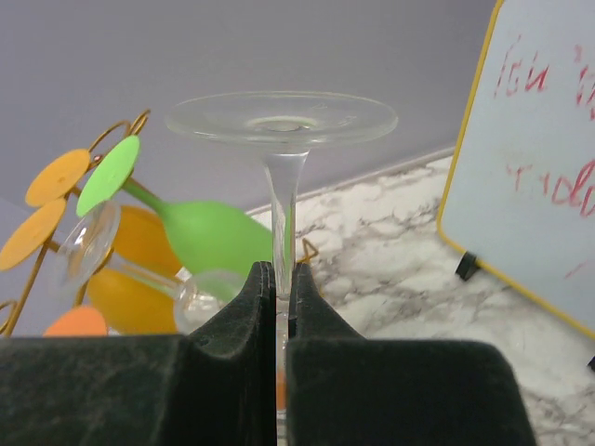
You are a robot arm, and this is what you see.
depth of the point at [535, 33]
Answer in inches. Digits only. 12.6
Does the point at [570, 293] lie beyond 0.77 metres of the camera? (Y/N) N
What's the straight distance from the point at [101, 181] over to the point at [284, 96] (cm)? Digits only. 31.9
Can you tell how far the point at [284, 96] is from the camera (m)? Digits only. 0.528
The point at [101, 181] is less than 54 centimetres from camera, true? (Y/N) Y
